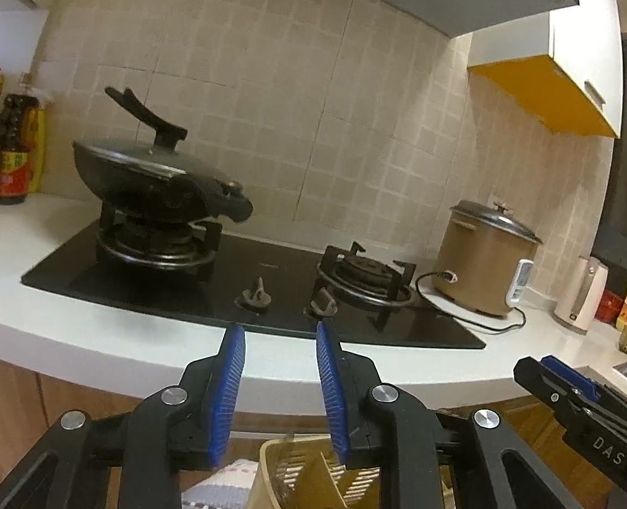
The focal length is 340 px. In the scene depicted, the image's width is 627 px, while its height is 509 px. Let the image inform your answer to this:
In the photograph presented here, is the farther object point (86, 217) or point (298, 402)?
point (86, 217)

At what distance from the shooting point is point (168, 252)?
50.6cm

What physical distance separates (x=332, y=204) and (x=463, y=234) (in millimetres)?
360

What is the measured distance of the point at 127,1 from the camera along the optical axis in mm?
584

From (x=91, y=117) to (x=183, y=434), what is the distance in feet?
2.88

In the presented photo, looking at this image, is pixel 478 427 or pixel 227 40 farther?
pixel 227 40

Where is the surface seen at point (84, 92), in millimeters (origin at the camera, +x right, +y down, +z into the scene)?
(-564, -410, 634)

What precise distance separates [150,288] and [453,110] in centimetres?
97.9

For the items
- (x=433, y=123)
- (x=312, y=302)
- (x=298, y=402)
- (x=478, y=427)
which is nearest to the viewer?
(x=478, y=427)

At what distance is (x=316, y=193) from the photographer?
89.6 centimetres

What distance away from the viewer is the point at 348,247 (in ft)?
3.18

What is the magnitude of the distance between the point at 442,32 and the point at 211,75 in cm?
71.9

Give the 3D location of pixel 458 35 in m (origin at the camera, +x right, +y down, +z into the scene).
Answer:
(0.472, -0.675, 0.828)

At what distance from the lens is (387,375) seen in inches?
15.15

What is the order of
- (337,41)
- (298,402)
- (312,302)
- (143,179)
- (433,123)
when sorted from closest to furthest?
(298,402) → (143,179) → (312,302) → (337,41) → (433,123)

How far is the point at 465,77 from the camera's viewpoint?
0.91 metres

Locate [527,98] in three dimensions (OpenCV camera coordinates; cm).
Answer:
(76.1, -53.3, 91.3)

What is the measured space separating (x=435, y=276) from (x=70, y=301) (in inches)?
31.24

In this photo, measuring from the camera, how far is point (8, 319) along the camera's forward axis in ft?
0.76

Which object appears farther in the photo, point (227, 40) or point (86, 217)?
point (227, 40)

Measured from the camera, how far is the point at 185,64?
69.5cm

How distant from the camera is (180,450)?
61mm

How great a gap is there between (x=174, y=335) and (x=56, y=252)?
0.822 ft
